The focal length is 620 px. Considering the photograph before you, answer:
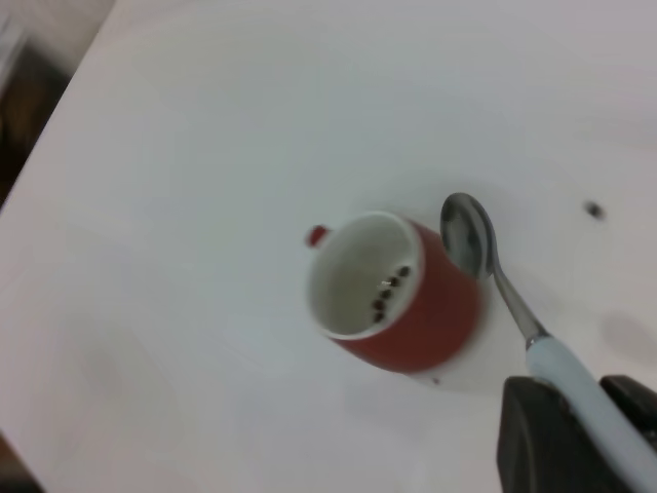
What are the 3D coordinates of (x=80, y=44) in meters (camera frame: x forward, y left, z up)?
(0.844, 0.324, 0.279)

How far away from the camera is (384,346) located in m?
0.345

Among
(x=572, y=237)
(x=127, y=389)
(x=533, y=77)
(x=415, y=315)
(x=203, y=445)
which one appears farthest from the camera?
(x=127, y=389)

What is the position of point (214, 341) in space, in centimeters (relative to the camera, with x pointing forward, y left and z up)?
(53.8, 9.4, -7.6)

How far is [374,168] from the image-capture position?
1.635 feet

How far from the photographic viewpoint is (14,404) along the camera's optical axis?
684 millimetres

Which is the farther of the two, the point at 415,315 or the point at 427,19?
the point at 427,19

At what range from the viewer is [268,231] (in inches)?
21.35

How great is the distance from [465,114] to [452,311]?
0.576 feet

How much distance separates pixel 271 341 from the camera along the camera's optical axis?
50.0cm

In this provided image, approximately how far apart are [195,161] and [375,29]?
0.723 ft

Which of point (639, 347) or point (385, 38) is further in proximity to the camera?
point (385, 38)

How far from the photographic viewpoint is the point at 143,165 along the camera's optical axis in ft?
2.259

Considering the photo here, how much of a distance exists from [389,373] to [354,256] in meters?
0.099

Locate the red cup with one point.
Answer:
[396, 294]

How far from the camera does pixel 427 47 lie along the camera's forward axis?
1.680 ft

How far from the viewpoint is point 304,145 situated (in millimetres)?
553

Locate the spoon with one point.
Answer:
(503, 283)

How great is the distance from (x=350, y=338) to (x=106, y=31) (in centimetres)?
67.6
